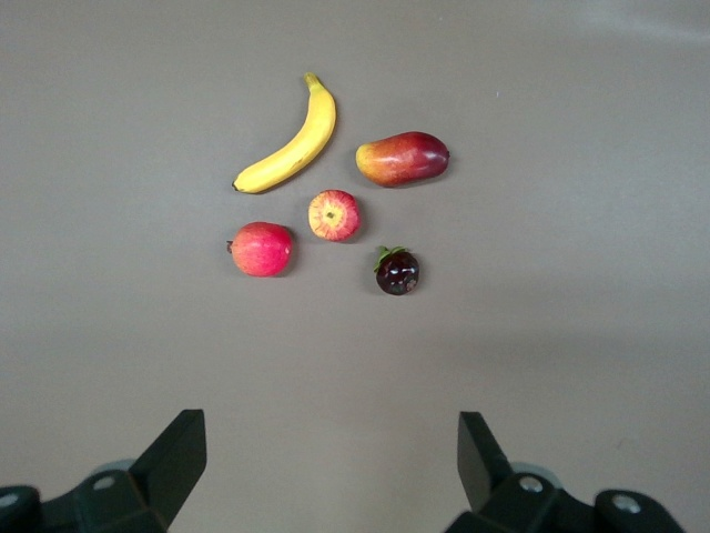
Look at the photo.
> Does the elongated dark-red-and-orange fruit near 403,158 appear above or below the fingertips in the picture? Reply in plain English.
The elongated dark-red-and-orange fruit near 403,158 appears above the fingertips in the picture.
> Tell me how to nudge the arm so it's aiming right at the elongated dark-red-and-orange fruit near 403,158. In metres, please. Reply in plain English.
Approximately 0.067 metres to the right and 0.172 metres up.
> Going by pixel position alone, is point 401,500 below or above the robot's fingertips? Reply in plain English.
In the image, point 401,500 is below the robot's fingertips.
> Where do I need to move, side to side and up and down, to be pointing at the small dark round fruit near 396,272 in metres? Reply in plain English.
Correction is 0.060 metres to the right and 0.025 metres up.
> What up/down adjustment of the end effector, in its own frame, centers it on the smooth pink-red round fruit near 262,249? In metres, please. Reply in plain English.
In the gripper's frame, the vertical correction needed to align with the smooth pink-red round fruit near 262,249 is 0.056 metres up.
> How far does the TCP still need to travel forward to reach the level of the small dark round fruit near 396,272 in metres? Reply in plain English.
0.407 metres from the fingertips.
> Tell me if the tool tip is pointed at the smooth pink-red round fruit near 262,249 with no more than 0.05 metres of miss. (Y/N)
N
